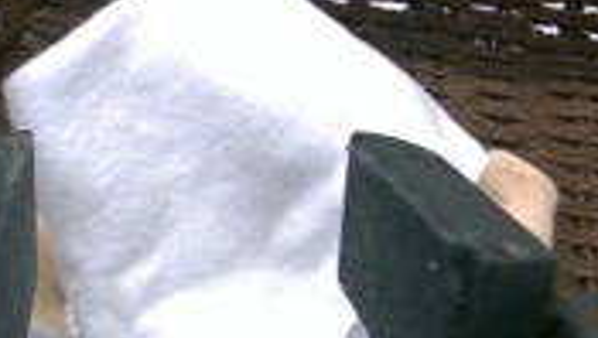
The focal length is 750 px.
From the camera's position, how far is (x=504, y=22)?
0.990 feet

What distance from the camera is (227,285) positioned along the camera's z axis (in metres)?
0.145

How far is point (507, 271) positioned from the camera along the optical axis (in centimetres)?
7.8

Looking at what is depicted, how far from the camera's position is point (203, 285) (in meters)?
0.148

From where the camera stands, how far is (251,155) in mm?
149

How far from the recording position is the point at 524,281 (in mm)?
78

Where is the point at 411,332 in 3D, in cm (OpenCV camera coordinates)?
(1.2, 1.8, 8.8)

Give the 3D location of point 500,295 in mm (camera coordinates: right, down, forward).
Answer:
(19, 12, 78)

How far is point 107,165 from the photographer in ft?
0.472

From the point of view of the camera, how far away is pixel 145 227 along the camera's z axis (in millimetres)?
148

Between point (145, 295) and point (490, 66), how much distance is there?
192mm

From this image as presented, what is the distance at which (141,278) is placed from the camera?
0.147m

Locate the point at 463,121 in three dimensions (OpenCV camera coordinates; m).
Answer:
(0.055, -0.017, 0.278)
